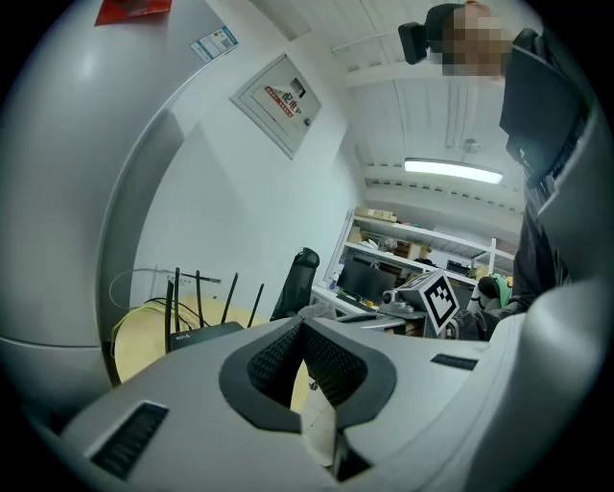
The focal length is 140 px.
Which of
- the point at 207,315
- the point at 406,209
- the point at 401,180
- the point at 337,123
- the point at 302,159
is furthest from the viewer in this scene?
the point at 406,209

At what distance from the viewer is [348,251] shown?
8.061 ft

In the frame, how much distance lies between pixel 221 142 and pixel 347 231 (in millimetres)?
1946

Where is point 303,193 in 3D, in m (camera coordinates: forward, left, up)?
(1.000, 0.019, 0.375)

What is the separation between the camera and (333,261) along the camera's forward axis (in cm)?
214.0

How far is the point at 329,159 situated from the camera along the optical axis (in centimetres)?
112.2

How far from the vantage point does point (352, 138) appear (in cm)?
179.8

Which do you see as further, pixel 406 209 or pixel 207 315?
pixel 406 209

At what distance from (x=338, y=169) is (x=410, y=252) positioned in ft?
5.195

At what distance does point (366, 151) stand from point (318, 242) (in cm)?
176.8

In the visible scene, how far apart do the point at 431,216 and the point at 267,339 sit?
3.361 m

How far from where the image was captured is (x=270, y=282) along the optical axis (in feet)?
3.208

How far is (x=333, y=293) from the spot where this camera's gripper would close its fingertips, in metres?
1.722

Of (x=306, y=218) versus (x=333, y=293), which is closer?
(x=306, y=218)

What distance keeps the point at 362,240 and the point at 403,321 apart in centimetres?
210.1

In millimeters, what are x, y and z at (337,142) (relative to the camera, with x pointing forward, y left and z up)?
(1149, -284, 948)

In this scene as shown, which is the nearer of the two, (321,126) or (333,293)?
(321,126)

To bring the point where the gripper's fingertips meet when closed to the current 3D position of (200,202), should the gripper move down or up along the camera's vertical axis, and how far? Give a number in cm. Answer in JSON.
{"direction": "up", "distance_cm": 24.0}

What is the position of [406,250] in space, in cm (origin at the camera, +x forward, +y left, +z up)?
(210.4, -164.5, -7.2)

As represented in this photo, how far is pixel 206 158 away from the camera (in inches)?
19.02

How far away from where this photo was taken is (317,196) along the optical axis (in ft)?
3.707

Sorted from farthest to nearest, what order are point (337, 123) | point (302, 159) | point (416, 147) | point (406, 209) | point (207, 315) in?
point (406, 209), point (416, 147), point (337, 123), point (302, 159), point (207, 315)

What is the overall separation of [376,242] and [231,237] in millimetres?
2378

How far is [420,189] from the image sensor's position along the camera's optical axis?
2.255m

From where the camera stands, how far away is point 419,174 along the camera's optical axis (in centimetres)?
196.6

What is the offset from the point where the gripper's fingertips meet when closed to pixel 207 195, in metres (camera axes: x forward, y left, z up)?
(0.429, 0.435, 0.272)

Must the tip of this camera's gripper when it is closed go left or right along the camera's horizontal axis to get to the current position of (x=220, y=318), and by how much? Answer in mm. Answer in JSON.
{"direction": "left", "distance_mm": 367}
